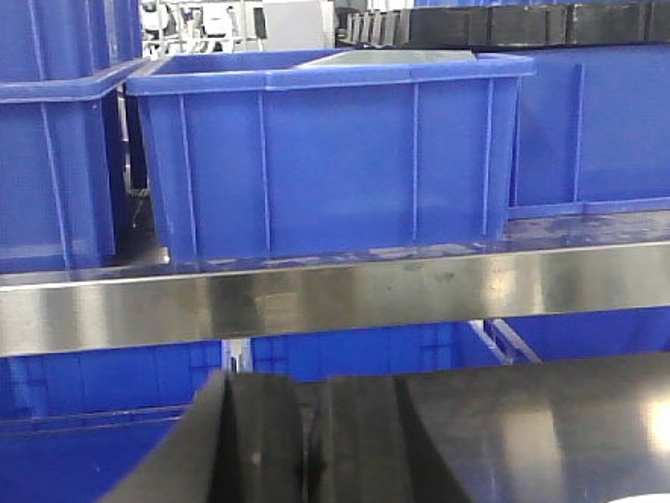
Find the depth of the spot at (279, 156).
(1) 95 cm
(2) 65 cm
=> 2
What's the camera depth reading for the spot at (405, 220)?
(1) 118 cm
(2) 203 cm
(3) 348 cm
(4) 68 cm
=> 4
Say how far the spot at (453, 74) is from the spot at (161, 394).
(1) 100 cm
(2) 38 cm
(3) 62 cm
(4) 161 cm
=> 1
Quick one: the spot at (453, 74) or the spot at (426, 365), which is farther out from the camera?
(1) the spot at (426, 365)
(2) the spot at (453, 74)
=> 1
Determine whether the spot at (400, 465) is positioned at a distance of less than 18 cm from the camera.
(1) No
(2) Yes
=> 2
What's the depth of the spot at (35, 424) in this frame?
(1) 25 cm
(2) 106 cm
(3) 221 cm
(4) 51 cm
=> 2
